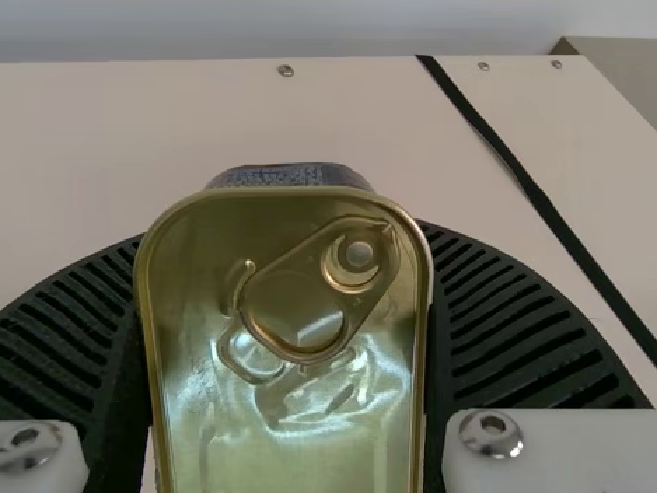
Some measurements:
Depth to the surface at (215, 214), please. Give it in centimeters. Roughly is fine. 10 centimeters
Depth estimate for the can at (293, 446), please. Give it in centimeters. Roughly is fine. 11 centimeters
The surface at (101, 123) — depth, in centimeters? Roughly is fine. 37 centimeters
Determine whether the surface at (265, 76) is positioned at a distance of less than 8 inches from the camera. no
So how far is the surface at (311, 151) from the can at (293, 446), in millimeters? 347 millimeters
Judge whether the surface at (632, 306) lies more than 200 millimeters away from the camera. yes
